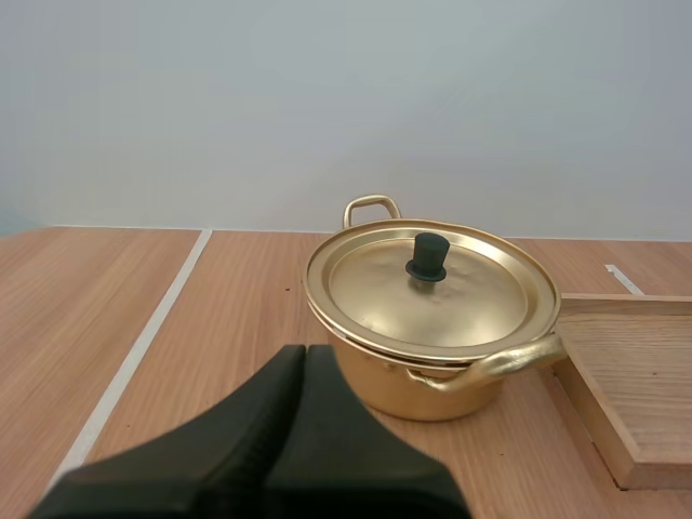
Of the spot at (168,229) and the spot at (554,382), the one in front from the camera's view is the spot at (554,382).
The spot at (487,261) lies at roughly 31 centimeters from the camera.
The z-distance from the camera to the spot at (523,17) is 38 centimeters.
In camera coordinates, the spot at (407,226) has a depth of 35 centimeters.
